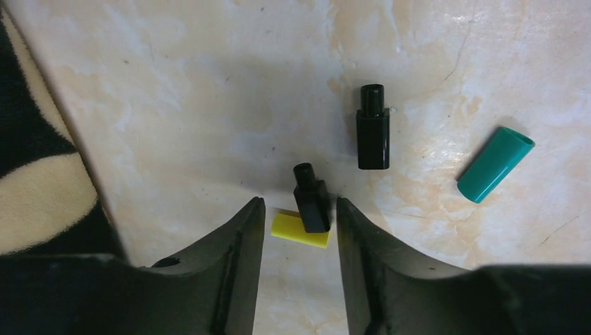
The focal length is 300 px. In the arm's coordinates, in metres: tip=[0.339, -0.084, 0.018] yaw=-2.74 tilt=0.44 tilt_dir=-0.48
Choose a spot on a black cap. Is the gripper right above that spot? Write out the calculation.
Black cap: pixel (312, 199)
Going straight down, the gripper lands at: (300, 206)
Offset right in the picture: about 0.007 m
Offset up in the picture: about 0.008 m
Picture right, in the arm's axes = (cos(yaw), sin(yaw)) = (cos(-2.74), sin(-2.74)) = (-0.920, -0.391)
Picture up, in the arm's axes = (-sin(yaw), cos(yaw)) = (0.391, -0.920)
Move = offset right * picture right + offset up * picture up = 0.007 * (-0.920, -0.391) + 0.008 * (0.391, -0.920) = (-0.003, -0.010) m
Target = tip + move = (0.339, -0.084) + (-0.003, -0.010) = (0.336, -0.094) m
Length of the move = sqrt((-0.003)^2 + (-0.010)^2) = 0.010 m
Lined up (within 0.02 m)? 0.010 < 0.02, so yes
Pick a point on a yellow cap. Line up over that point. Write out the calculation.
Yellow cap: pixel (285, 226)
Going straight down, the gripper lands at: (300, 206)
Offset right in the picture: about -0.008 m
Offset up in the picture: about -0.015 m
Picture right, in the arm's axes = (cos(yaw), sin(yaw)) = (cos(-2.74), sin(-2.74)) = (-0.920, -0.391)
Picture up, in the arm's axes = (-sin(yaw), cos(yaw)) = (0.391, -0.920)
Move = offset right * picture right + offset up * picture up = -0.008 * (-0.920, -0.391) + (-0.015) * (0.391, -0.920) = (0.001, 0.017) m
Target = tip + move = (0.339, -0.084) + (0.001, 0.017) = (0.340, -0.067) m
Length of the move = sqrt(0.001^2 + 0.017^2) = 0.017 m
Already lined up (within 0.02 m)? 0.017 < 0.02, so yes
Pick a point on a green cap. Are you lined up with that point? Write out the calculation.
Green cap: pixel (495, 165)
Going straight down, the gripper lands at: (300, 206)
Offset right in the picture: about 0.078 m
Offset up in the picture: about 0.034 m
Picture right, in the arm's axes = (cos(yaw), sin(yaw)) = (cos(-2.74), sin(-2.74)) = (-0.920, -0.391)
Picture up, in the arm's axes = (-sin(yaw), cos(yaw)) = (0.391, -0.920)
Move = offset right * picture right + offset up * picture up = 0.078 * (-0.920, -0.391) + 0.034 * (0.391, -0.920) = (-0.058, -0.062) m
Target = tip + move = (0.339, -0.084) + (-0.058, -0.062) = (0.281, -0.146) m
Length of the move = sqrt((-0.058)^2 + (-0.062)^2) = 0.085 m
Lined up (within 0.02 m)? 0.085 >= 0.02, so no
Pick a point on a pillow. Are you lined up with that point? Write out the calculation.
Pillow: pixel (42, 188)
Going straight down, the gripper lands at: (300, 206)
Offset right in the picture: about -0.130 m
Offset up in the picture: about 0.003 m
Picture right, in the arm's axes = (cos(yaw), sin(yaw)) = (cos(-2.74), sin(-2.74)) = (-0.920, -0.391)
Picture up, in the arm's axes = (-sin(yaw), cos(yaw)) = (0.391, -0.920)
Move = offset right * picture right + offset up * picture up = -0.130 * (-0.920, -0.391) + 0.003 * (0.391, -0.920) = (0.121, 0.048) m
Target = tip + move = (0.339, -0.084) + (0.121, 0.048) = (0.460, -0.036) m
Length of the move = sqrt(0.121^2 + 0.048^2) = 0.130 m
Lined up (within 0.02 m)? 0.130 >= 0.02, so no
